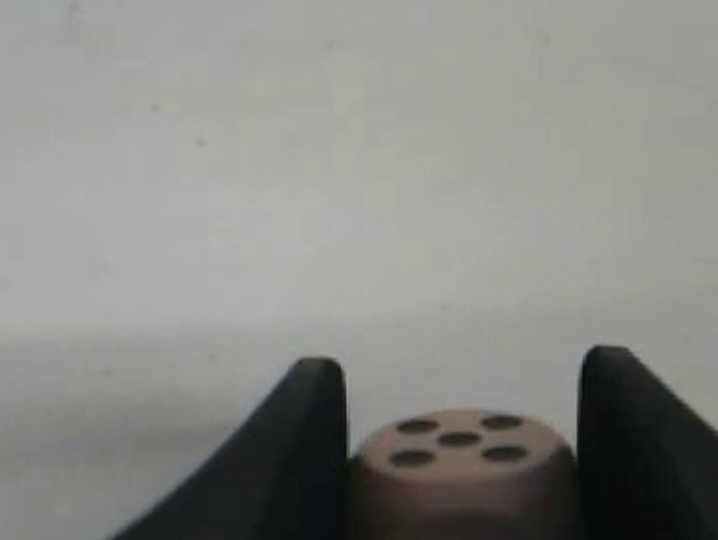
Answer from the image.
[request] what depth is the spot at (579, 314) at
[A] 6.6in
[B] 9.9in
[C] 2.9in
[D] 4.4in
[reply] [B] 9.9in
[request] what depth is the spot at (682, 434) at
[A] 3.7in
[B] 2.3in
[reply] [A] 3.7in
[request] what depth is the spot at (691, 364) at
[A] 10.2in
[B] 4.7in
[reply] [A] 10.2in
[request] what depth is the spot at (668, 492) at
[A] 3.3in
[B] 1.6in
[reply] [A] 3.3in
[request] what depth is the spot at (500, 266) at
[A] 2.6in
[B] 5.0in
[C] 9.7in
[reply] [C] 9.7in
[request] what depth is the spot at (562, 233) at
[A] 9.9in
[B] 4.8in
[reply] [A] 9.9in
